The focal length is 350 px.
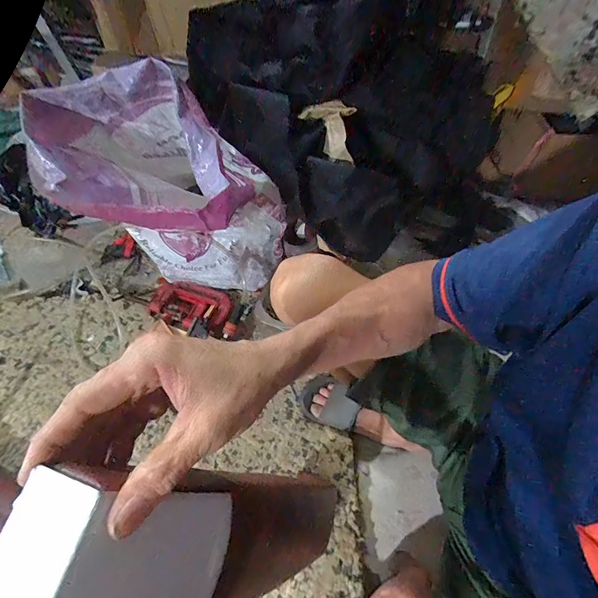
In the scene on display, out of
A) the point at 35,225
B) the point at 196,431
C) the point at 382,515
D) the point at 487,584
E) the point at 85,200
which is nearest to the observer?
the point at 196,431

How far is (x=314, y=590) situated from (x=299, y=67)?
3.234 ft

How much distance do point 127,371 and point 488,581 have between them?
481 millimetres

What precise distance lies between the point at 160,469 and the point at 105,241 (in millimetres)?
1043

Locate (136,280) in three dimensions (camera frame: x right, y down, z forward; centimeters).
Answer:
(-45.9, -5.2, 97.8)

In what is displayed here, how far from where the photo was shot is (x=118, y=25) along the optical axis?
1.007m

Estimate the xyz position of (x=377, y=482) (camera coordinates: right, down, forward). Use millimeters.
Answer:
(160, 374, 708)

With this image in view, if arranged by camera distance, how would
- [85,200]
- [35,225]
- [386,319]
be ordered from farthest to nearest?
1. [35,225]
2. [85,200]
3. [386,319]

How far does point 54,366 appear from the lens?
0.821m

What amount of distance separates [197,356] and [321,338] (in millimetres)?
103

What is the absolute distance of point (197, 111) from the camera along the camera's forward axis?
21.28 inches

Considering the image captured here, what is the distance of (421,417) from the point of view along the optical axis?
0.469 meters

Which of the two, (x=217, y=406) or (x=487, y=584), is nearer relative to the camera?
(x=217, y=406)

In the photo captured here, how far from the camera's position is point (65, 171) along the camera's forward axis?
0.521 meters

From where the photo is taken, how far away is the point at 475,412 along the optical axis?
0.432 meters

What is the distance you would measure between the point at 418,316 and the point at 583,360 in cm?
12.9

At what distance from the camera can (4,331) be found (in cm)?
87.0

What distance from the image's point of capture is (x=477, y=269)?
30.9 centimetres

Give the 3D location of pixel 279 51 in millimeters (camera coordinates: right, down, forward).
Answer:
(-42, -515, 722)

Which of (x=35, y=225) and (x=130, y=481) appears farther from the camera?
(x=35, y=225)

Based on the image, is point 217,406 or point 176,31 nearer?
point 217,406

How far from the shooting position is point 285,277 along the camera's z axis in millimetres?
402

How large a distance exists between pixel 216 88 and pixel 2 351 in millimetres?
844
